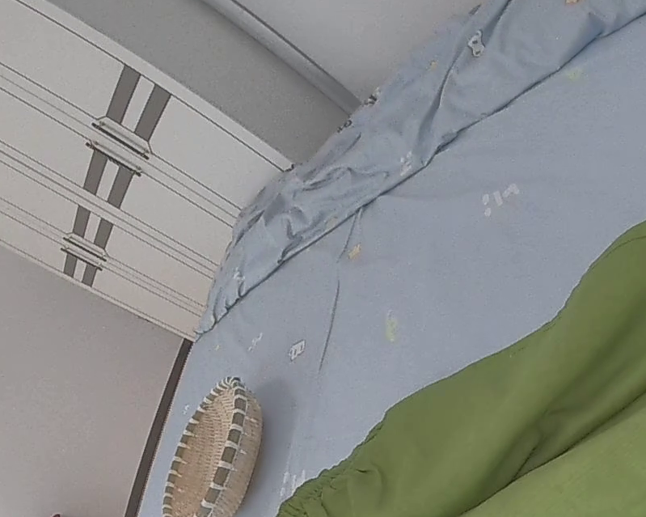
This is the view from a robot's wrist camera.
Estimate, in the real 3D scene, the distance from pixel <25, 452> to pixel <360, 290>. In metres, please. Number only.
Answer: 3.21
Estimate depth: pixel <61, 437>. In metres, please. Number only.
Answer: 2.72
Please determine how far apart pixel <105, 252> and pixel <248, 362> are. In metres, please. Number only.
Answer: 1.54
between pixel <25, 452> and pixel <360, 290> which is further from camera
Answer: pixel <25, 452>
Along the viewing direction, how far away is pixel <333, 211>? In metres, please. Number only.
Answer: 0.88
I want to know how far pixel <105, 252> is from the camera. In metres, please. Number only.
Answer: 2.06
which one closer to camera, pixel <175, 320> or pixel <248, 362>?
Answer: pixel <248, 362>
